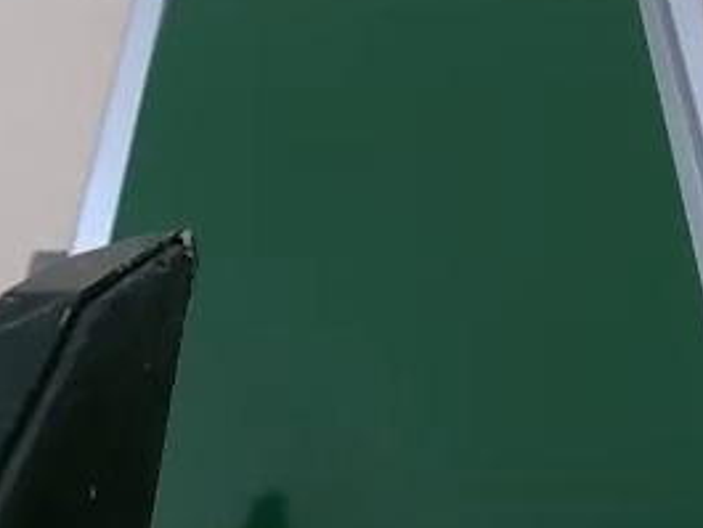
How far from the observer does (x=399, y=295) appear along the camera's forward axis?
129 millimetres

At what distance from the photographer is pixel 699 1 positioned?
0.157 m

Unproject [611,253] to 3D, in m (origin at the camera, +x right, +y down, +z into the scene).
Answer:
(0.033, -0.001, 0.129)

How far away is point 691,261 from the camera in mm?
127

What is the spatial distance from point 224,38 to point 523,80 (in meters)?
0.049

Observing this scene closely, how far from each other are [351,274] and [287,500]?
0.031 metres

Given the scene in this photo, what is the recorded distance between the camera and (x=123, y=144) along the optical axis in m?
0.158

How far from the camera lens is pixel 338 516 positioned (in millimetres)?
112

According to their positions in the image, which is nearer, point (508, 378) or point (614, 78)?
point (508, 378)

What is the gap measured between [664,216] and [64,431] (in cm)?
8.6

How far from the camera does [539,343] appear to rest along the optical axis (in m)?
0.122

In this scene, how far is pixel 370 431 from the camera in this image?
0.118 meters

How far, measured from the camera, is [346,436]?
0.386 ft

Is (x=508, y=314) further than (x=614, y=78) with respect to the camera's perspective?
No

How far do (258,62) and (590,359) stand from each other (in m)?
0.074

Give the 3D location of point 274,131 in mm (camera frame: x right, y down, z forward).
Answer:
(-11, -19, 153)

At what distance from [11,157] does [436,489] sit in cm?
18.2

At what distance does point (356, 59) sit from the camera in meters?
0.160

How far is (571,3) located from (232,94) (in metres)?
0.054

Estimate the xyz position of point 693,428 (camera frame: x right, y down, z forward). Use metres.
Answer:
(0.038, 0.018, 0.113)
